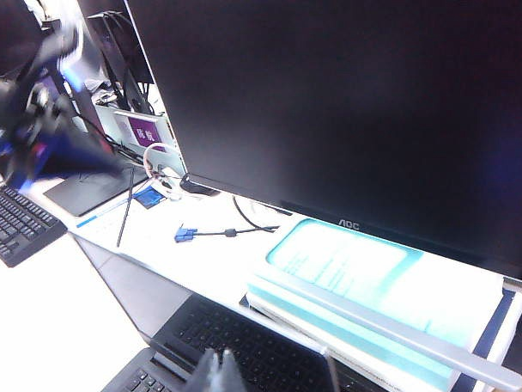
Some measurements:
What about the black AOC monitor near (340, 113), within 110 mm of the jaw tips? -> No.
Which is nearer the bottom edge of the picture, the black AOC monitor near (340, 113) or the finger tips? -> The finger tips.
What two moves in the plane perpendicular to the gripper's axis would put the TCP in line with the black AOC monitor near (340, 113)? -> 73 mm to the right, 27 mm down.
